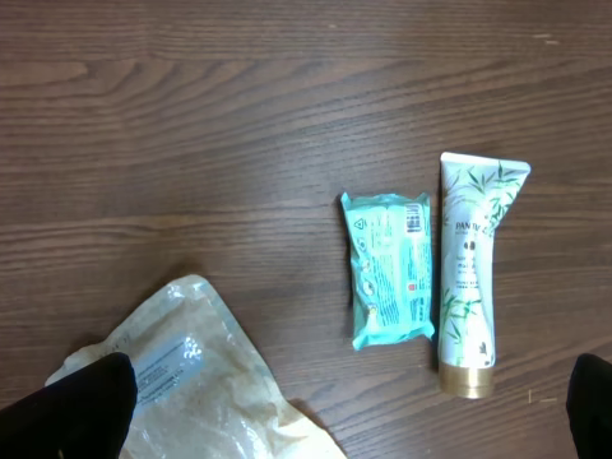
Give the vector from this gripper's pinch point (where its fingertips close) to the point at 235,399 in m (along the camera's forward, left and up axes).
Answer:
(0.236, 0.063, -0.100)

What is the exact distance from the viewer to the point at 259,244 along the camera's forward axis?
356 mm

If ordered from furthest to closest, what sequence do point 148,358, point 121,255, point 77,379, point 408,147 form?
point 408,147
point 121,255
point 148,358
point 77,379

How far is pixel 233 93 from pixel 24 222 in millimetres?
189

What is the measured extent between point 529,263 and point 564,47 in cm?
21.6

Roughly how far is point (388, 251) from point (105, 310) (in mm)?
233

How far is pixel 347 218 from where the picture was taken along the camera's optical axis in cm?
33.9

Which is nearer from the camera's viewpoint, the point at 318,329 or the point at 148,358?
the point at 148,358

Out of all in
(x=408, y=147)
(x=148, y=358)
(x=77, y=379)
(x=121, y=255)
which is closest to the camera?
(x=77, y=379)

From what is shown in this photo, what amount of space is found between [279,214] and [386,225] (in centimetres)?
9.1

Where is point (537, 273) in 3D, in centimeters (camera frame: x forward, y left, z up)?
(38.7, -22.8, -4.3)

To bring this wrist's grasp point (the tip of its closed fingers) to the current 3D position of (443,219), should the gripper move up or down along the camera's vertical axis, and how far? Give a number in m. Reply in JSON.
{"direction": "up", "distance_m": 0.042}

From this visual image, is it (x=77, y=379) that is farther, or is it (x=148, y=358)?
(x=148, y=358)

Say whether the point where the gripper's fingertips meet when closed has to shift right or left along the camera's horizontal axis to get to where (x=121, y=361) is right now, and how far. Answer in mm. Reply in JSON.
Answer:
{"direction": "left", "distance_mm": 49}

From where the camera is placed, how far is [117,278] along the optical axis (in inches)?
13.57

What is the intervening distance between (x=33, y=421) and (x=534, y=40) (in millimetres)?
461

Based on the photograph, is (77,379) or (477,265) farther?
(477,265)

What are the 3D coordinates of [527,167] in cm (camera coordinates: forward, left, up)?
(34.1, -19.2, 5.4)

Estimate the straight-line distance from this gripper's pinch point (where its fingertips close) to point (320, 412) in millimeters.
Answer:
300

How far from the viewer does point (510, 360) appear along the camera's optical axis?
0.386 meters

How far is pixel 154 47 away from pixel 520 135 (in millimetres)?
334

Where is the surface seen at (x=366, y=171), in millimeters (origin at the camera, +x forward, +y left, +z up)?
(365, -55, 51)

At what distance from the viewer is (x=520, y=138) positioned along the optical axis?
38.0 cm

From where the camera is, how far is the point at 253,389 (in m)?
0.341

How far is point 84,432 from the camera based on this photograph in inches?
3.27

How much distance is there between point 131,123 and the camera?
34.3 centimetres

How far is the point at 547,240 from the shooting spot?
387 mm
